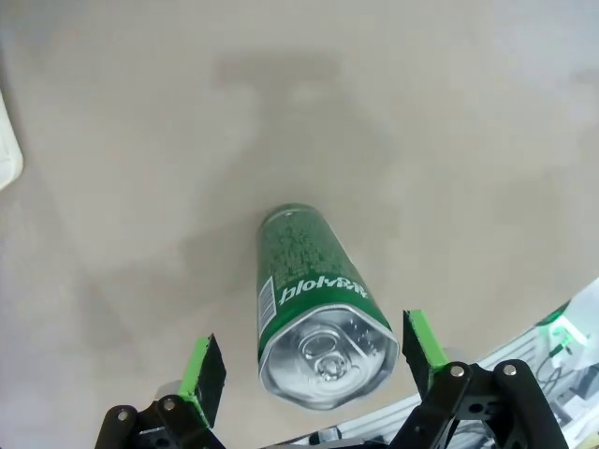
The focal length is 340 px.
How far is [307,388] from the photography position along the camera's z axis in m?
0.12

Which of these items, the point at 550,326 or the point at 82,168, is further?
the point at 550,326

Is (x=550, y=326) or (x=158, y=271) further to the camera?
(x=550, y=326)

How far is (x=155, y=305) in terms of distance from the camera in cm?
24.4

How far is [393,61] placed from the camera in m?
0.21

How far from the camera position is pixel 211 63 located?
19.5 centimetres

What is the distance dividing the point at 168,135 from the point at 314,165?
0.327 ft

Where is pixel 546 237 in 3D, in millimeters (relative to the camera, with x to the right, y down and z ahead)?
(242, 7, 276)

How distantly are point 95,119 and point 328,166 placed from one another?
16.5cm

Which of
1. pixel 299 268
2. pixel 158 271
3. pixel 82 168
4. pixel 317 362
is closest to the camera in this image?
pixel 317 362

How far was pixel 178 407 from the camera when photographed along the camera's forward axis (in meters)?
0.09

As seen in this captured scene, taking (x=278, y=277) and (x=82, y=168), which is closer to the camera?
(x=278, y=277)

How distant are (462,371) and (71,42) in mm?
284

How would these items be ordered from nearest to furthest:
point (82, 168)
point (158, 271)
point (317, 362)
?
point (317, 362)
point (82, 168)
point (158, 271)

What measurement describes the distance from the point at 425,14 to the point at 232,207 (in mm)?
197

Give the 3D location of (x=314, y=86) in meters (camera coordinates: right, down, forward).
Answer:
(0.008, -0.094, 0.209)

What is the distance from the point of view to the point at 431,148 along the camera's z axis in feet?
0.76

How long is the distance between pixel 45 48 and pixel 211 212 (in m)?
0.18

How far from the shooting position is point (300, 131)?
21.7cm

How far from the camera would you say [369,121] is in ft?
0.72

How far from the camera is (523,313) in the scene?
11.98 inches

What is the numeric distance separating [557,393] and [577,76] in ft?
2.56

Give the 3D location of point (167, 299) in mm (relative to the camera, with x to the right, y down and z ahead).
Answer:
(-103, 53, 243)
